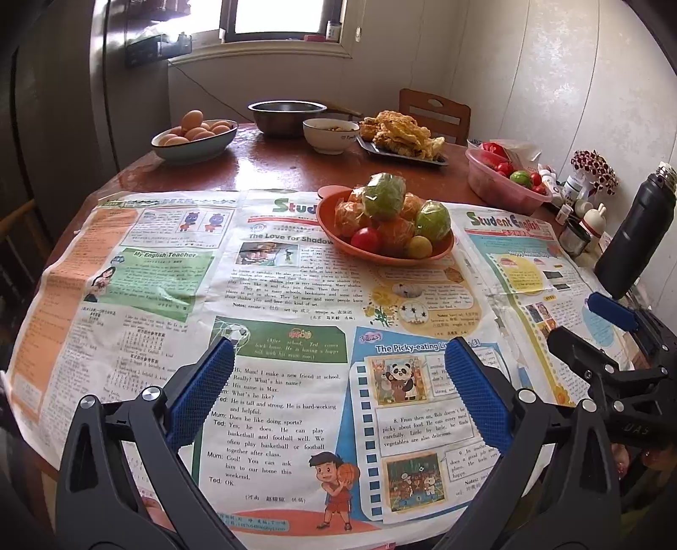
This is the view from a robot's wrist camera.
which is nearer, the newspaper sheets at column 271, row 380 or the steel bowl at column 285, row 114 The newspaper sheets
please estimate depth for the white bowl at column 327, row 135 43.5 cm
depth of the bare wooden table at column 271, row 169 40.5 cm
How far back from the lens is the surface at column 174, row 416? 5.7 cm
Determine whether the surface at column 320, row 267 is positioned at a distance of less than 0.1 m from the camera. No
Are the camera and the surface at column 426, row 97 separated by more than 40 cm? Yes
